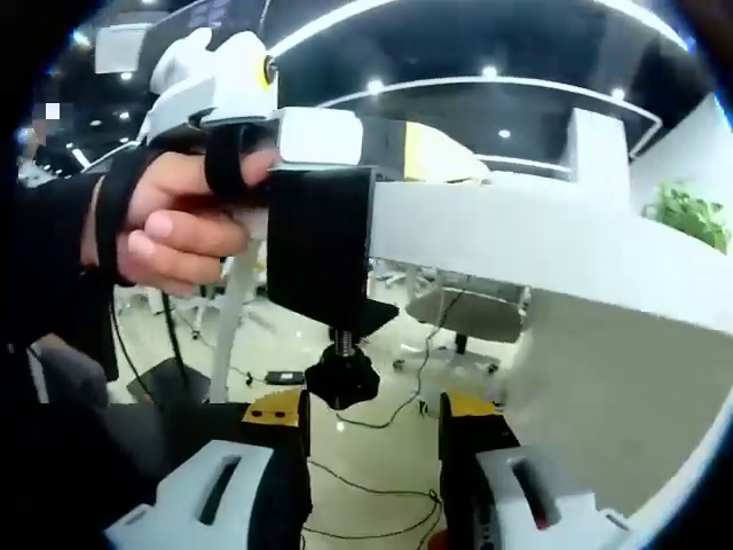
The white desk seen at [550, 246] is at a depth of 4.9 cm.
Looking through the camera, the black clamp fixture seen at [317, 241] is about 8.2 cm away.
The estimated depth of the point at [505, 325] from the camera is 83.4 cm.
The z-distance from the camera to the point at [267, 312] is 172.7 cm.
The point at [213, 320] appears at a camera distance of 139.5 cm.
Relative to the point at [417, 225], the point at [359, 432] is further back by 70.3 cm.
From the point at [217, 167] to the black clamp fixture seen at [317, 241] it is 5.6 cm.
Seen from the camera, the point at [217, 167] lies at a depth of 7.7 cm.
